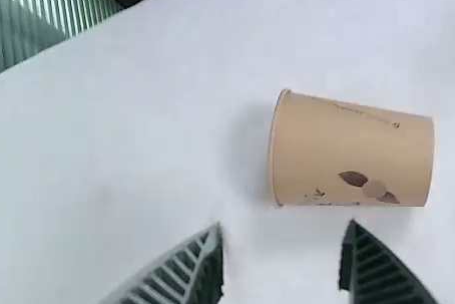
(1) How much length does the cup have?
a) 4.1 cm b) 31.1 cm c) 8.1 cm d) 15.8 cm
Solution: c) 8.1 cm
(2) 10 cm of clearance, enough for the cup?
a) Yes b) No
Solution: a) Yes
